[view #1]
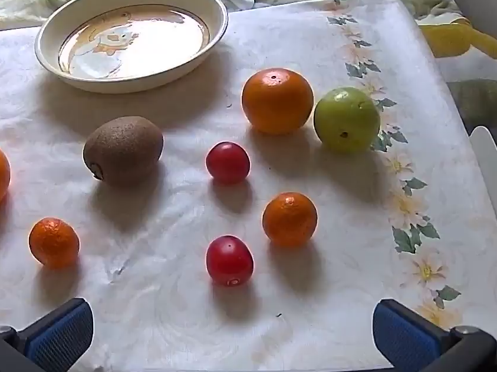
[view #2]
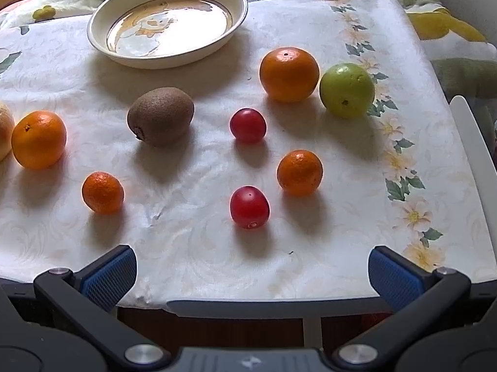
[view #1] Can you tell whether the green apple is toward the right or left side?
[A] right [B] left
[A]
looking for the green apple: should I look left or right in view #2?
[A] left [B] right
[B]
